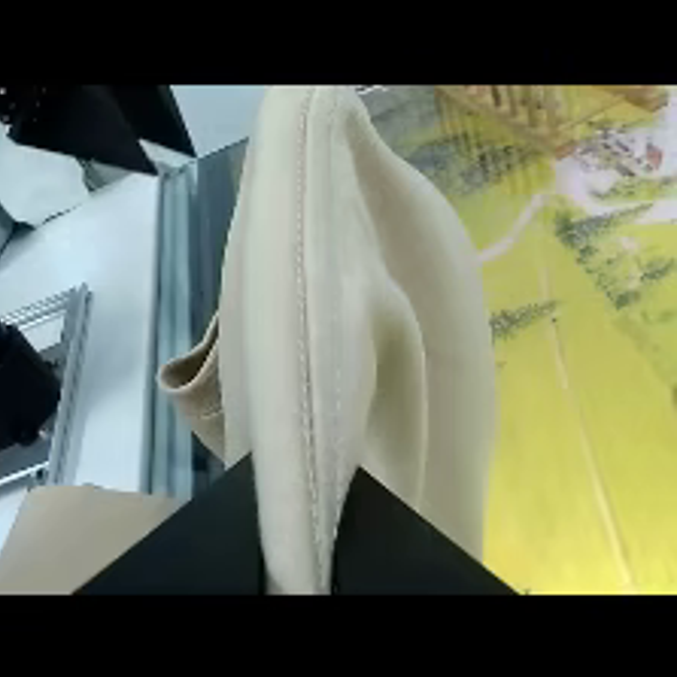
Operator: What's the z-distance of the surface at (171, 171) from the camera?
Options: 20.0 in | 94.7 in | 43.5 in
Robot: 43.5 in
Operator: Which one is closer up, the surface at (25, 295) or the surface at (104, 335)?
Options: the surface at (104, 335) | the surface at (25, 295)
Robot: the surface at (104, 335)
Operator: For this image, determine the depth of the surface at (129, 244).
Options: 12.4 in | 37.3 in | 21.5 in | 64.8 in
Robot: 37.3 in
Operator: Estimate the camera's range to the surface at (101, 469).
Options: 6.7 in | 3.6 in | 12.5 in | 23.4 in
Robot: 23.4 in
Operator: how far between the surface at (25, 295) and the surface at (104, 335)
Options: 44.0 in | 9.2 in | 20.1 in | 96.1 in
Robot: 9.2 in
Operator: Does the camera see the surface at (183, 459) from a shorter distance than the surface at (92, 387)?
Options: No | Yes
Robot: Yes
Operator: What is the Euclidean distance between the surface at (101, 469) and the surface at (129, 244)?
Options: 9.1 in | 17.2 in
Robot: 17.2 in
